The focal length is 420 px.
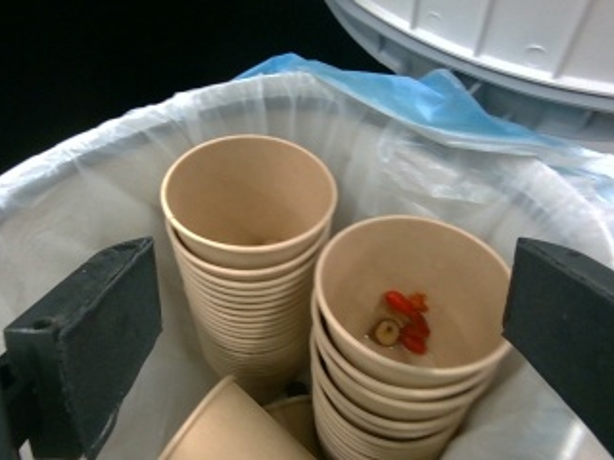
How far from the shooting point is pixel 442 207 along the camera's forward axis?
19.6cm

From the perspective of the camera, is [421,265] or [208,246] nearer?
[208,246]

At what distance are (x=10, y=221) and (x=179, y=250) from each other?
0.059m

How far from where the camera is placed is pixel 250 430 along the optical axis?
0.176 m

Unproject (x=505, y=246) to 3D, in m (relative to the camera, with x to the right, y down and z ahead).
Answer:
(0.086, 0.007, 0.182)

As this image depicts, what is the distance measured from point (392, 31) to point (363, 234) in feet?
0.319

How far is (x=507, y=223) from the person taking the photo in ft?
0.587

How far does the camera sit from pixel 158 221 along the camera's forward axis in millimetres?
206

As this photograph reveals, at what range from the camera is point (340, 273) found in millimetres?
179

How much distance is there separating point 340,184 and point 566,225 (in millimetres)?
116

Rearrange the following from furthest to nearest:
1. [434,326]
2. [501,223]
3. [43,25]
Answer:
1. [43,25]
2. [434,326]
3. [501,223]

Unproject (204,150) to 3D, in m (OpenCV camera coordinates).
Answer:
(-0.047, -0.037, 0.192)

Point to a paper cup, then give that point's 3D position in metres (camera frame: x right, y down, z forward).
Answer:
(413,288), at (0.050, 0.028, 0.199)

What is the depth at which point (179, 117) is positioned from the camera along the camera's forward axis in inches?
7.36

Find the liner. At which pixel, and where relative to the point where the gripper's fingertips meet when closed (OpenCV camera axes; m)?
(428, 94), offset (0.043, -0.061, 0.055)

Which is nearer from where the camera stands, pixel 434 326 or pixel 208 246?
pixel 208 246

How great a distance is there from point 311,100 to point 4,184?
0.140 m

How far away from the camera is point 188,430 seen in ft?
0.547

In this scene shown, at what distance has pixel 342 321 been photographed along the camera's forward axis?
0.195m
